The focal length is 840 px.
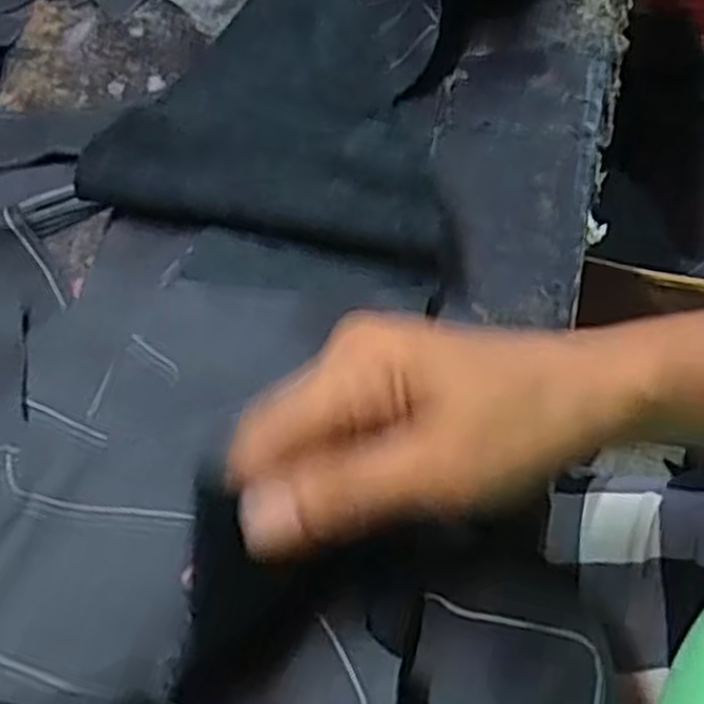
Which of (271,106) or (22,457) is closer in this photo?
(22,457)

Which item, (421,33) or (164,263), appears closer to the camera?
(164,263)

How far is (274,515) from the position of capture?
0.24 metres

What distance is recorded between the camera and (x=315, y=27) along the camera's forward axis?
1.421 feet

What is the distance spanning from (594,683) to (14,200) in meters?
0.31

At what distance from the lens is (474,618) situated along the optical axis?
30.3cm

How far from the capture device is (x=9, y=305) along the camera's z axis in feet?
1.16

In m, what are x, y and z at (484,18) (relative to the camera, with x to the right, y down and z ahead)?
(0.074, -0.186, 0.442)

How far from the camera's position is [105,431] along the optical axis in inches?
12.88

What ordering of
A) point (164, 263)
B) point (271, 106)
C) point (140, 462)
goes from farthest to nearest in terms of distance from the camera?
point (271, 106) > point (164, 263) > point (140, 462)

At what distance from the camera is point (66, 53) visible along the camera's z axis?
448mm

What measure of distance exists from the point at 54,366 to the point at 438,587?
169 millimetres

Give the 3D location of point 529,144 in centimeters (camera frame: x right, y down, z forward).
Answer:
(8.9, -10.4, 40.5)

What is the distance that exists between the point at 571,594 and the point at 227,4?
352mm

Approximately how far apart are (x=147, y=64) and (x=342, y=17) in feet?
0.35

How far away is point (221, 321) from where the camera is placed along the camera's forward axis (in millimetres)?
339

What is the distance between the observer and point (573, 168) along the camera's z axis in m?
0.40

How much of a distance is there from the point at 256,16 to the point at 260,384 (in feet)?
0.69

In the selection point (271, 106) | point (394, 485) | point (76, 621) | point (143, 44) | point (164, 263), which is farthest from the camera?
point (143, 44)

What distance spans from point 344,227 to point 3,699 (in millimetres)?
195

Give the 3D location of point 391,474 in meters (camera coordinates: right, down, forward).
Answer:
(0.011, 0.033, 0.241)

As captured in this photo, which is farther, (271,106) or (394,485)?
(271,106)

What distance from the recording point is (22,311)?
0.35 m
